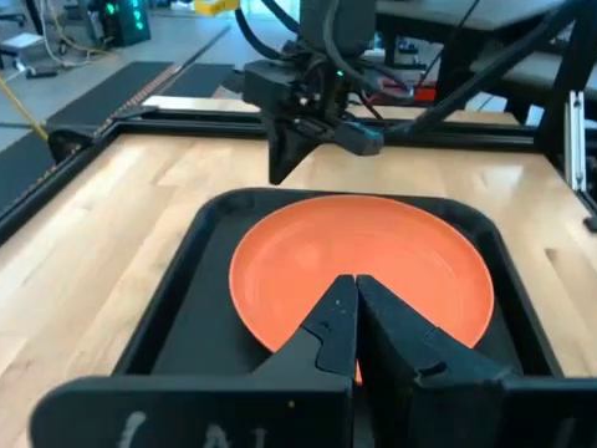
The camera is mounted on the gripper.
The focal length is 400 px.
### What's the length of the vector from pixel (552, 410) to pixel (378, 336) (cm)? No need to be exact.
The distance is about 4 cm.

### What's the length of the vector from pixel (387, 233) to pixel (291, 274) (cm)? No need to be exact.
The distance is about 12 cm.

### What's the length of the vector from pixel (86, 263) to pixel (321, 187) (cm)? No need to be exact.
The distance is about 31 cm.

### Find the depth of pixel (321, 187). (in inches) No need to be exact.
Close to 22 in.

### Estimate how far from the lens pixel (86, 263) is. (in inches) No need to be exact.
I'd say 18 in.

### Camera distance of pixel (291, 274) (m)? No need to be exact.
The depth is 0.42 m.

